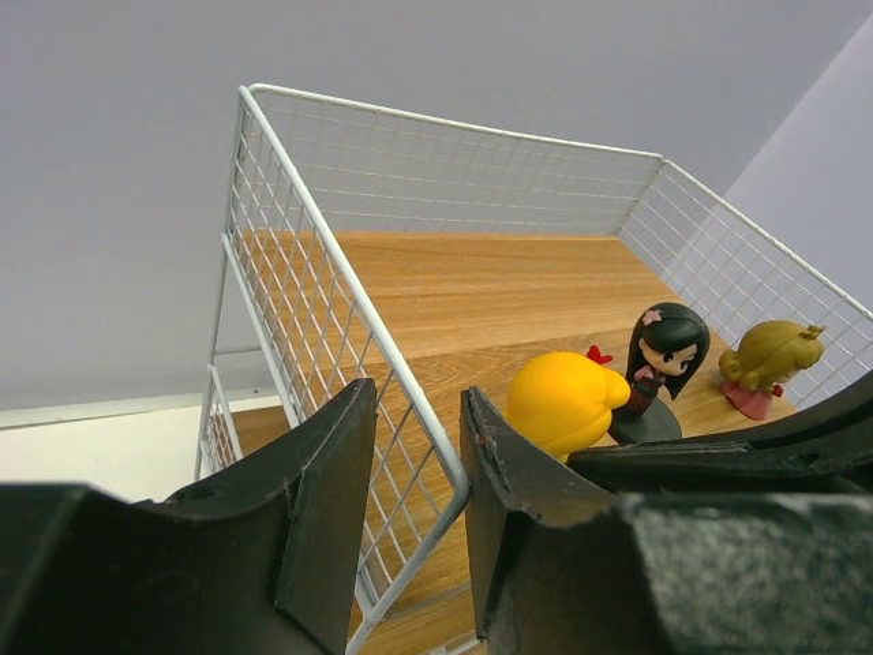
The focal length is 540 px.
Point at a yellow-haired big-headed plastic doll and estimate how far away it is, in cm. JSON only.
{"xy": [778, 348], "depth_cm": 27.9}
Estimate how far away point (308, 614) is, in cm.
7.4
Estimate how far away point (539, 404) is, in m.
0.184
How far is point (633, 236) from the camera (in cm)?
42.2
